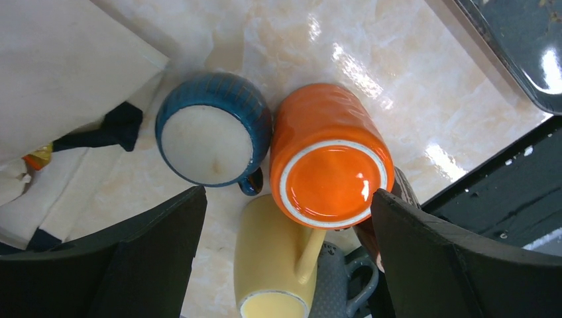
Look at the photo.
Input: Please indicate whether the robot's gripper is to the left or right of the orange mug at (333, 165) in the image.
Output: left
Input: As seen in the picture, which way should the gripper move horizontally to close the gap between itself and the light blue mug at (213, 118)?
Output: left
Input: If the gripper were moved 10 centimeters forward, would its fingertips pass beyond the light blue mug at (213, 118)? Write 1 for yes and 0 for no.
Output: 1
